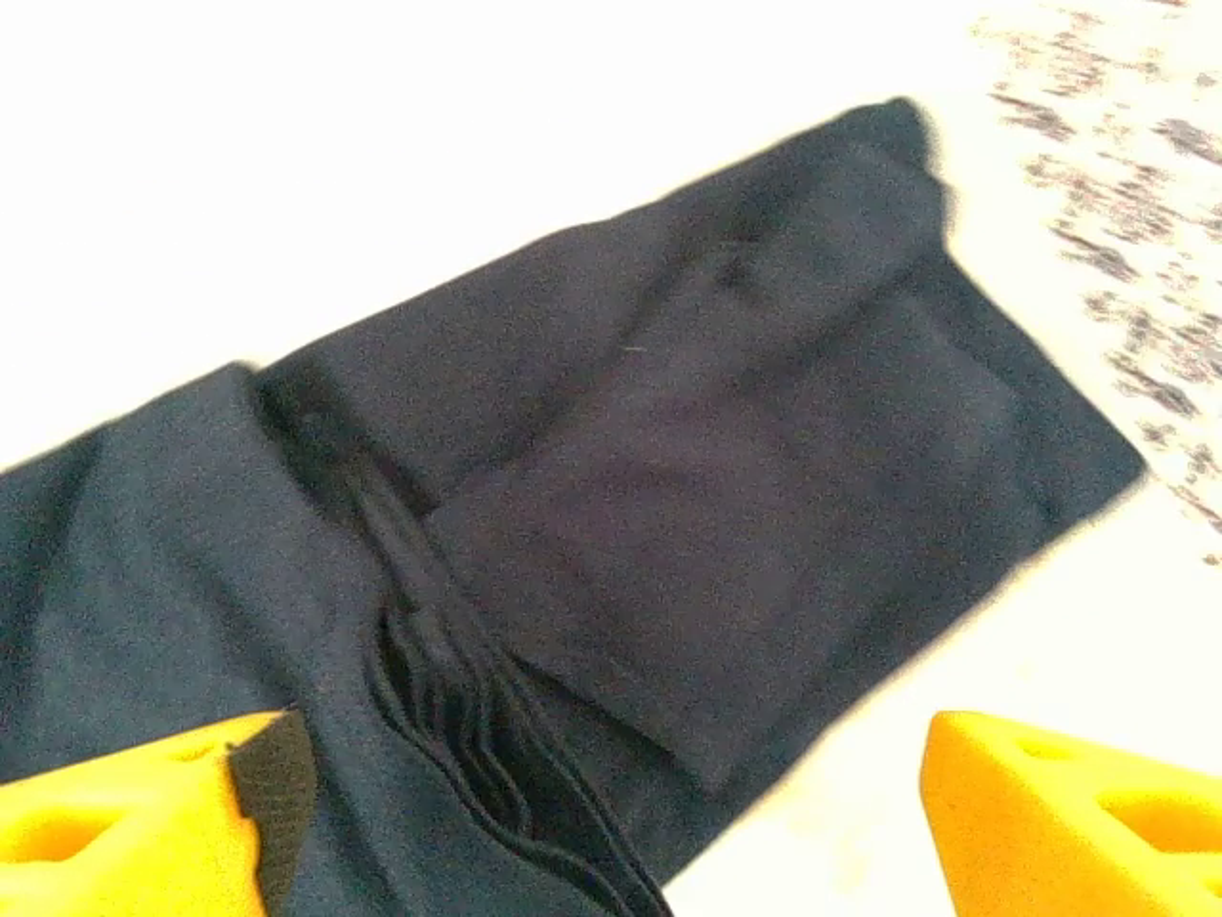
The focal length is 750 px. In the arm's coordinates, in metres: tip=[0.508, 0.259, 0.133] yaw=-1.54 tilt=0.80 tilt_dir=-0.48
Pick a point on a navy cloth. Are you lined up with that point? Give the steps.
Navy cloth: pixel (566, 535)
Going straight down, the gripper lands at: (438, 702)
Offset right in the picture ≈ 0.037 m
Offset up in the picture ≈ 0.042 m
Picture right, in the arm's axes = (cos(yaw), sin(yaw)) = (cos(-1.54), sin(-1.54)) = (0.031, -1.000)
Picture up, in the arm's axes = (-sin(yaw), cos(yaw)) = (1.000, 0.031)
Move = offset right * picture right + offset up * picture up = 0.037 * (0.031, -1.000) + 0.042 * (1.000, 0.031) = (0.043, -0.036) m
Target = tip + move = (0.508, 0.259) + (0.043, -0.036) = (0.551, 0.223) m
Distance to move = sqrt(0.043^2 + (-0.036)^2) = 0.056 m
Lined up (within 0.02 m)? 0.056 >= 0.02, so no
